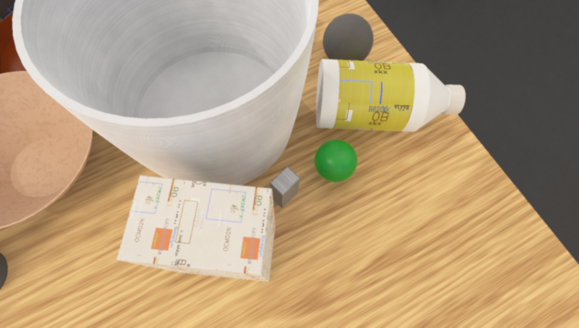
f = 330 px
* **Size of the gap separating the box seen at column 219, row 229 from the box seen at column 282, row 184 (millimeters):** 19 mm
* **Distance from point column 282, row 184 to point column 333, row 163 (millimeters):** 55 mm
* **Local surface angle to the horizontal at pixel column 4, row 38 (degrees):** 81 deg
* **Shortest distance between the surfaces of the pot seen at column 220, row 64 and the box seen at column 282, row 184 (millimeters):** 19 mm
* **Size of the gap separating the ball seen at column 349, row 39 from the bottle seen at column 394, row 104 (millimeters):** 14 mm
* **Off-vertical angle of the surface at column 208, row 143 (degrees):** 2 deg
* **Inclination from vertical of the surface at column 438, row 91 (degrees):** 50 deg
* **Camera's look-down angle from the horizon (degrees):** 69 deg
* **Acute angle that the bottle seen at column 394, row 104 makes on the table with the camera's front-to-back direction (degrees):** 88 deg
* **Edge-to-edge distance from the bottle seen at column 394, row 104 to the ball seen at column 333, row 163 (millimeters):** 13 mm
